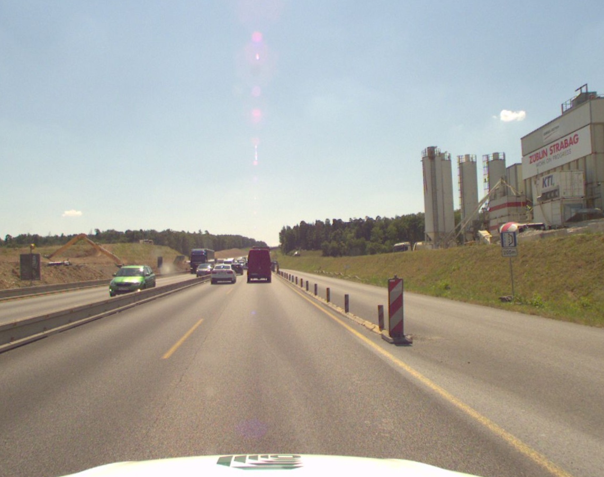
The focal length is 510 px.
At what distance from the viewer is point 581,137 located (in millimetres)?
59815

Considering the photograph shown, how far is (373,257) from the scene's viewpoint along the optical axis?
63512 mm

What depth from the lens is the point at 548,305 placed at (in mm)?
18968

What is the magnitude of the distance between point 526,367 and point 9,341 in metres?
8.71

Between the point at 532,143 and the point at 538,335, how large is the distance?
6677 centimetres

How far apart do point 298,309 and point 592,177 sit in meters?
52.1

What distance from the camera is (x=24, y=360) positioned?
7.89m

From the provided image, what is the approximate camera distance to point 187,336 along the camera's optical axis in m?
10.7

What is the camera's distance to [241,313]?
15.7 meters

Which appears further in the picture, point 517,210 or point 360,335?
point 517,210

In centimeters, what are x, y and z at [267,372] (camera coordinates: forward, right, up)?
(716, -52, -187)

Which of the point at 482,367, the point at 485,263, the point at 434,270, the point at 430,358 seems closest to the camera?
the point at 482,367

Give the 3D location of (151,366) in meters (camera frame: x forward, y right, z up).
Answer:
(7.56, -2.33, -1.93)

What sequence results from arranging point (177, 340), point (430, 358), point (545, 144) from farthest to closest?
point (545, 144) → point (177, 340) → point (430, 358)

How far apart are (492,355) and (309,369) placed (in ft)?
10.4

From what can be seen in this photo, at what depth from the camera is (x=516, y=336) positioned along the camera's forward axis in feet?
35.5

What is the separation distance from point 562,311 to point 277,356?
11833mm

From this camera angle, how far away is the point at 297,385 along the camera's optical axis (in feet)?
21.0

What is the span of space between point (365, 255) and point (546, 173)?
2457 centimetres

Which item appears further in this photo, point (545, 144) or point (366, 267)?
point (545, 144)

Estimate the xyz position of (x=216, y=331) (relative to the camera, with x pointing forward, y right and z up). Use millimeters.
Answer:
(11462, -2004, -2100)

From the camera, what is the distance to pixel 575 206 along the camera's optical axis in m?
55.6

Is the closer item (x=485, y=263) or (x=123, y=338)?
(x=123, y=338)
